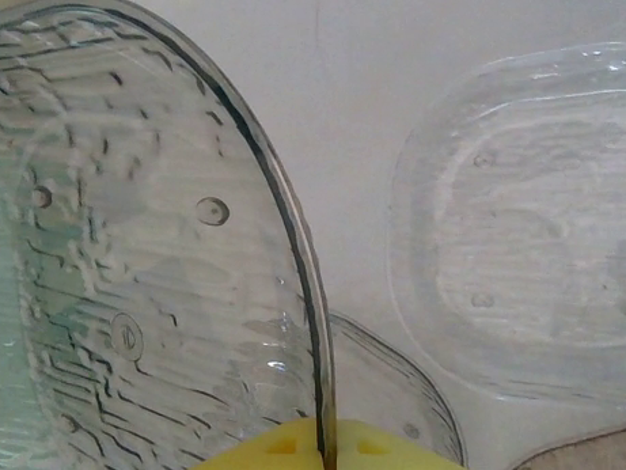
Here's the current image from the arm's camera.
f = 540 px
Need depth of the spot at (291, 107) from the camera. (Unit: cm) roughly 30.7 cm
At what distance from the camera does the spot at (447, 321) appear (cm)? roughly 25.4 cm
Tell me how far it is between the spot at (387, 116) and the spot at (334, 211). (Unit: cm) roughly 5.7 cm
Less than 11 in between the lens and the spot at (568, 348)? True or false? true
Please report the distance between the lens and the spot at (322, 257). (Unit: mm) roughly 292 mm
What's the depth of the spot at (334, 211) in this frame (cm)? roughly 28.9 cm
